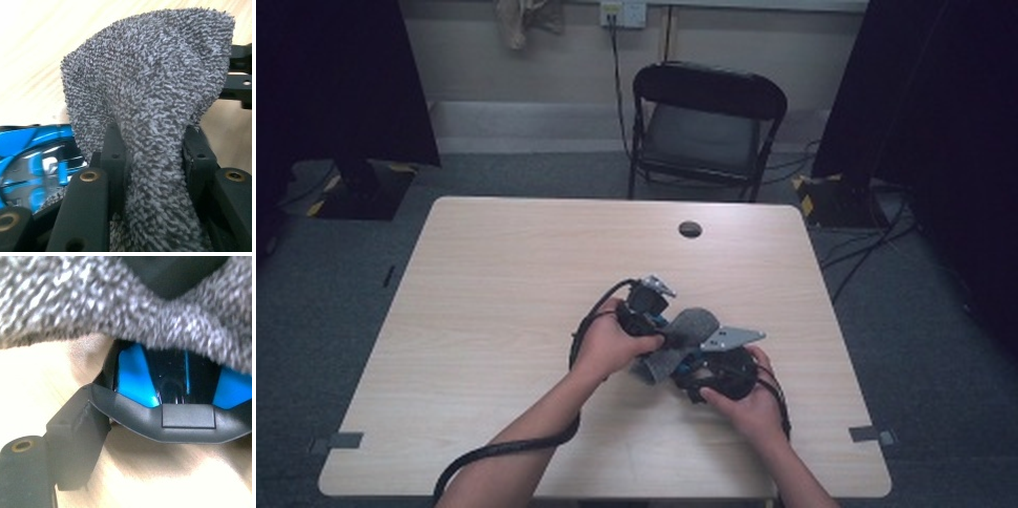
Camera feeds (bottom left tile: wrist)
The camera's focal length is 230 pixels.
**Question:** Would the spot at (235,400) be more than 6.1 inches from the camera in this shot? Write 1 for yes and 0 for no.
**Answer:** 0

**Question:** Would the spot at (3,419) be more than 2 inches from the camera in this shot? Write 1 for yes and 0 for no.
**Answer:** 1

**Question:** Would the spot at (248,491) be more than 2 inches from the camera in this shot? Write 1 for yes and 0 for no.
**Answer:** 1

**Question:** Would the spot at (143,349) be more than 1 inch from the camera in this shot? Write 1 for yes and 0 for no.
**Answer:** 1

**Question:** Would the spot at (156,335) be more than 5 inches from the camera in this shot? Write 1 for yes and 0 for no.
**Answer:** 0

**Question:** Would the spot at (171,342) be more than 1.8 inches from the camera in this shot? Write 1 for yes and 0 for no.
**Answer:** 1

